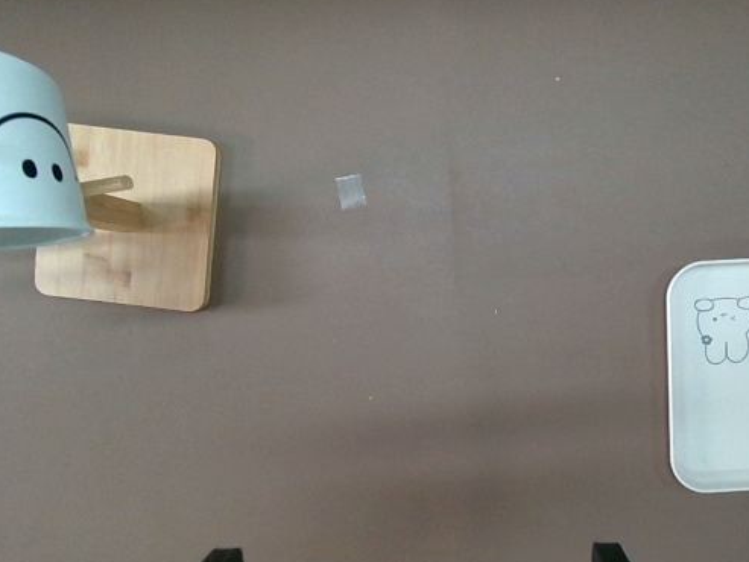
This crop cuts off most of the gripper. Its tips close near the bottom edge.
Compute the lateral displacement of the small pale scrap from the center of the fingertips.
Left: 8.7 centimeters

How would you describe where the cup is, relative to the fingers, on all three gripper axes?
Left: 20.3 centimeters, then up: 14.3 centimeters, then forward: 13.2 centimeters

In the approach direction, what's the distance between the fingertips and the small pale scrap?
39.7 centimeters

